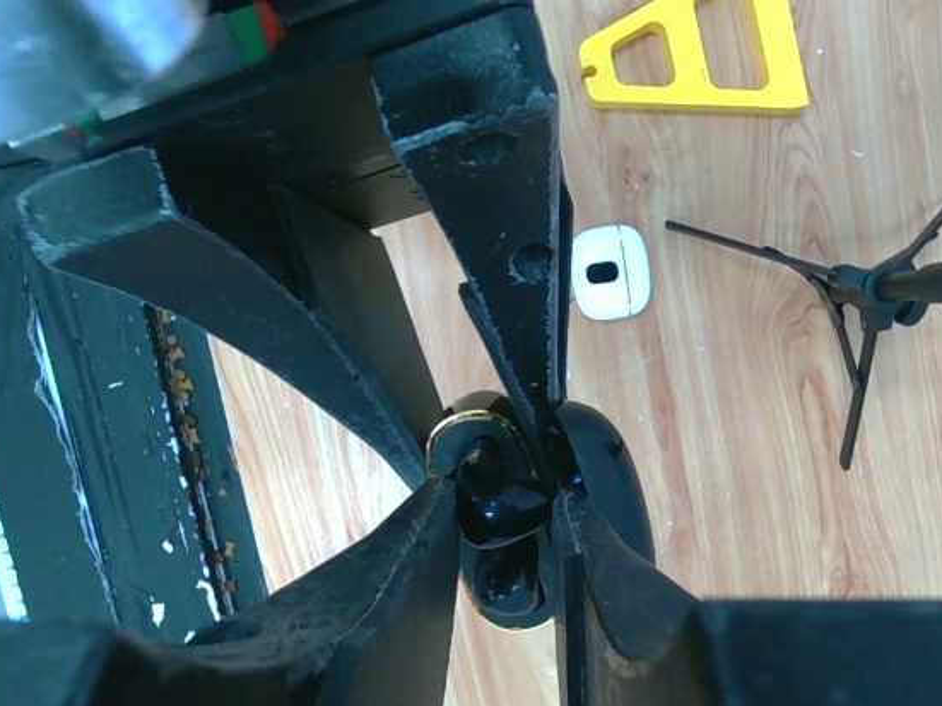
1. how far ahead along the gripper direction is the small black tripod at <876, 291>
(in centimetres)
20.6 cm
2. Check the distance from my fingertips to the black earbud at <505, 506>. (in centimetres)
1.0 cm
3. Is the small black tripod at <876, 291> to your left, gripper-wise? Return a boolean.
False
